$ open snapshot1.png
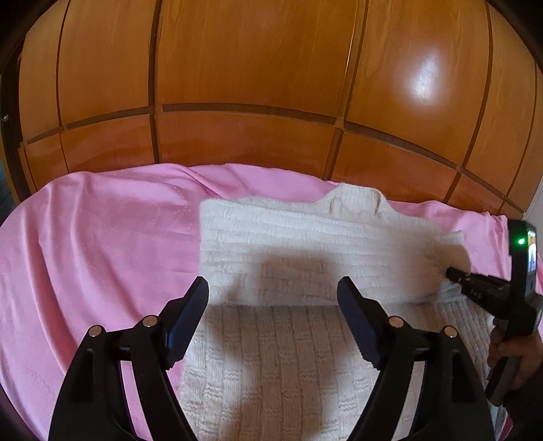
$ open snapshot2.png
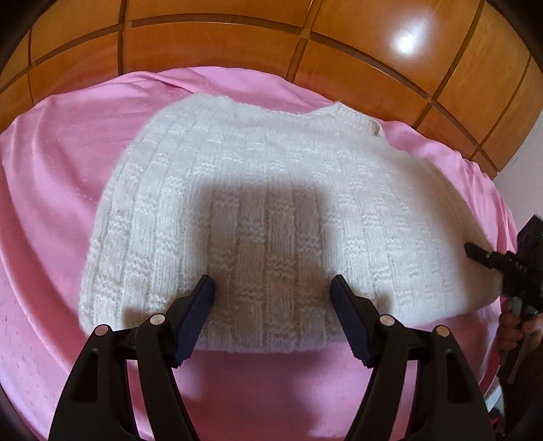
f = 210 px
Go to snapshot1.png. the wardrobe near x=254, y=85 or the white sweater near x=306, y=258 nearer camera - the white sweater
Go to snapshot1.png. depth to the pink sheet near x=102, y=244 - 21.6 cm
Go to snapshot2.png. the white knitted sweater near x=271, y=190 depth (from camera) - 14.3 cm
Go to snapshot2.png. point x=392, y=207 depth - 16.0 cm
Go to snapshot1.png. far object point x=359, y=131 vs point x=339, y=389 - point x=359, y=131
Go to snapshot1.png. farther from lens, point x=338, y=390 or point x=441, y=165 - point x=441, y=165
